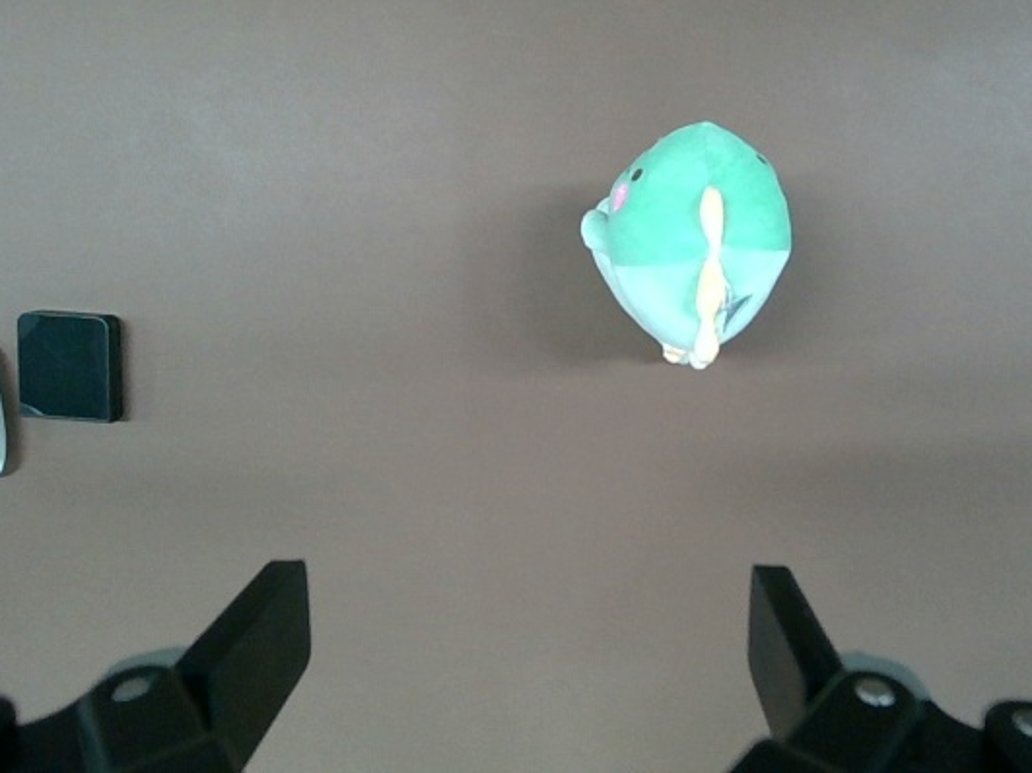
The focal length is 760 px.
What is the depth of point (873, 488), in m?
0.589
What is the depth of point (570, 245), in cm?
57.2
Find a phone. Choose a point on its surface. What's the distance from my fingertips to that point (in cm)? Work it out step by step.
Where the fingertips would meet: pixel (536, 583), depth ~ 16.4 cm
Phone: pixel (68, 366), depth ~ 57.8 cm
Forward = object depth - fingertip depth = 57.8 - 16.4 = 41.4 cm
Right of the fingertips ~ -39.1 cm
Down from the fingertips ~ -1.6 cm
Total distance = sqrt(forward**2 + right**2 + down**2) = sqrt(41.4**2 + (-39.1)**2 + (-1.6)**2) = 57.0 cm
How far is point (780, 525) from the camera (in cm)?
59.4
